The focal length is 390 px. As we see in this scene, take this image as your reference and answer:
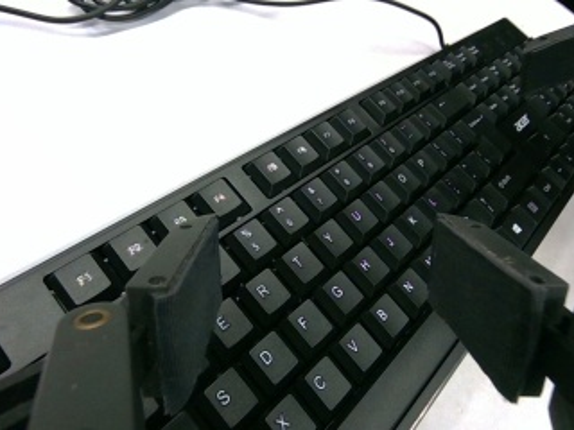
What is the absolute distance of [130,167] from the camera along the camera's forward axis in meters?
0.179

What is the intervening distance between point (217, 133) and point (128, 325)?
0.501ft

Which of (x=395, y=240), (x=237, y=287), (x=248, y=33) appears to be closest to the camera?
(x=237, y=287)

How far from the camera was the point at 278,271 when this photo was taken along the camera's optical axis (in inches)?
5.95

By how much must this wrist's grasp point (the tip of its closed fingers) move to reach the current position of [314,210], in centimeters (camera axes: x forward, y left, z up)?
(5.6, 0.0, 0.9)

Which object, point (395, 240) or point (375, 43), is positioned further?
point (375, 43)

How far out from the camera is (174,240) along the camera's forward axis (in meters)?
0.085

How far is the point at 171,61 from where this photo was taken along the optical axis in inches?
8.63

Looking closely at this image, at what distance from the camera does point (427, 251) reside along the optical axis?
177 mm

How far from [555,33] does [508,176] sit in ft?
0.256

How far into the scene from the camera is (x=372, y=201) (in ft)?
0.597

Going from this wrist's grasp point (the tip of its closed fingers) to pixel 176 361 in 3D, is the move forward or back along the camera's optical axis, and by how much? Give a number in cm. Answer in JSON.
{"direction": "back", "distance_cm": 4.3}

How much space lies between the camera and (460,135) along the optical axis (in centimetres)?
22.4

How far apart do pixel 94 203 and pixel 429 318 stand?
5.87 inches

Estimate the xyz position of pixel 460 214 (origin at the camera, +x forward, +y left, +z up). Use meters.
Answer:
(0.196, -0.088, 0.000)

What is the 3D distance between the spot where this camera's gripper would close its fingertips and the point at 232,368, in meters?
0.055

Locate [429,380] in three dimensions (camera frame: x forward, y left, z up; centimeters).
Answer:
(15.3, -5.7, -6.6)

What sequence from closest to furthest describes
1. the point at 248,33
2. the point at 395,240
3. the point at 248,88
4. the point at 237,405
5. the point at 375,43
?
the point at 237,405 < the point at 395,240 < the point at 248,88 < the point at 248,33 < the point at 375,43

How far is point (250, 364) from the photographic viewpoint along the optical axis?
0.432 ft

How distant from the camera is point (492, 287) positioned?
7.9cm

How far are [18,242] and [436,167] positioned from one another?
0.194 m

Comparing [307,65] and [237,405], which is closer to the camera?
[237,405]

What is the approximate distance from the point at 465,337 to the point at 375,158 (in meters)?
0.119

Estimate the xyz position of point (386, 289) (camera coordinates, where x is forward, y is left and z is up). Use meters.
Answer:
(0.165, -0.042, -0.032)

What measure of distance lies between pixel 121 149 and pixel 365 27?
0.208m

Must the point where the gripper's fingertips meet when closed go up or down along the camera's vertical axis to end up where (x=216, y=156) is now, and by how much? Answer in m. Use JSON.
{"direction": "up", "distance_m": 0.037}
